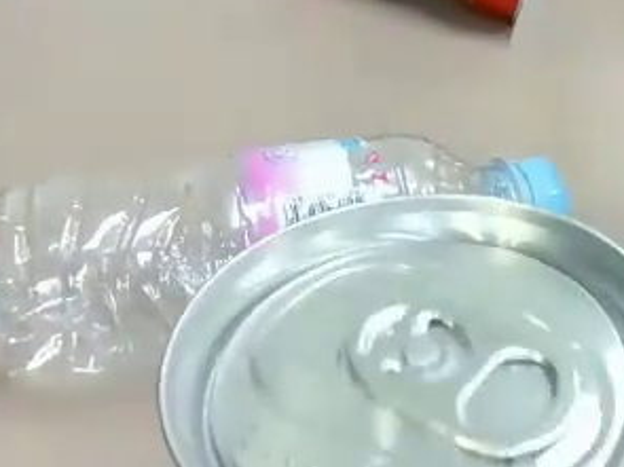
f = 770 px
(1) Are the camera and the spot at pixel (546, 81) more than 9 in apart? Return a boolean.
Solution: True
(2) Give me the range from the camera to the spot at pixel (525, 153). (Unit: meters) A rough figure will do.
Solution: Looks like 0.29 m.
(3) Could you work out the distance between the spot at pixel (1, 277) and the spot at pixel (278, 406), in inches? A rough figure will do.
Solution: 5 in
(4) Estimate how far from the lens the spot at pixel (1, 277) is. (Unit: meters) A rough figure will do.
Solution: About 0.20 m from the camera.
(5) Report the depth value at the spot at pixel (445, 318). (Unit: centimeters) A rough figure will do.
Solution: Maybe 9 cm.
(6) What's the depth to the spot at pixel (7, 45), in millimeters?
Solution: That's 320 mm.
